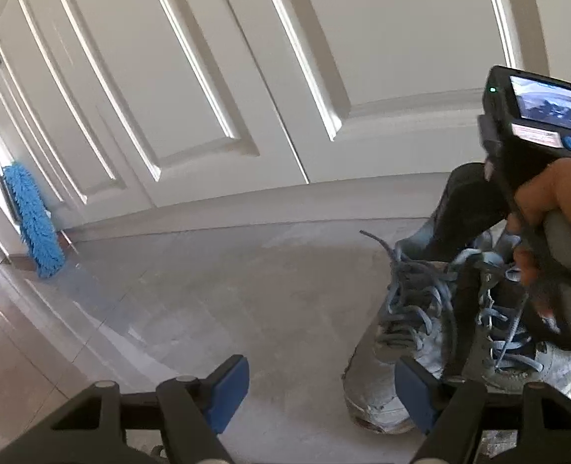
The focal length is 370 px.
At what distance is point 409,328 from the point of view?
0.814ft

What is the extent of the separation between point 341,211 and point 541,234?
1.382 ft

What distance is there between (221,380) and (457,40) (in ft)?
1.192

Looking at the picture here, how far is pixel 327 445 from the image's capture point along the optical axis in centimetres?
27.6

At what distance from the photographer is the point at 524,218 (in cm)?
13.7

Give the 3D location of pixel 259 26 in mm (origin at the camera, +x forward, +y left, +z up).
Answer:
(394, 37, 248)

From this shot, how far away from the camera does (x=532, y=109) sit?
0.146 meters

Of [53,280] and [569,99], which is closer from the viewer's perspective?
[569,99]

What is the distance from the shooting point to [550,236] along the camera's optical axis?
0.411 feet

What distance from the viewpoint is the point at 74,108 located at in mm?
662

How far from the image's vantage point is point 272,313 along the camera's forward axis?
0.451 meters

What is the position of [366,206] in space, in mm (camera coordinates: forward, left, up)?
(523, -116, 38)

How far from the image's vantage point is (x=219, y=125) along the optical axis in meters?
0.528

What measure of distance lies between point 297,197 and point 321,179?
0.247 ft

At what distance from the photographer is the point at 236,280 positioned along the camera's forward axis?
54.9cm

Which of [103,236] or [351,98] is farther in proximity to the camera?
[103,236]

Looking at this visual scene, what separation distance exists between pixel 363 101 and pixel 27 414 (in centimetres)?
77.0

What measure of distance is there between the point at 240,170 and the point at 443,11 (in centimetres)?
37.6

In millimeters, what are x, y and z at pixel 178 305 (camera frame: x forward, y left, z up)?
(567, 174, -114)

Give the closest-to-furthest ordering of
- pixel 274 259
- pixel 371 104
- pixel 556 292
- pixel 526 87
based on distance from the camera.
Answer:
pixel 556 292 < pixel 526 87 < pixel 371 104 < pixel 274 259

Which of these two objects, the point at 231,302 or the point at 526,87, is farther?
the point at 231,302

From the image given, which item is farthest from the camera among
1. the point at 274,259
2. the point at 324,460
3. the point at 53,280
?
the point at 53,280

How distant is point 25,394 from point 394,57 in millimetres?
860
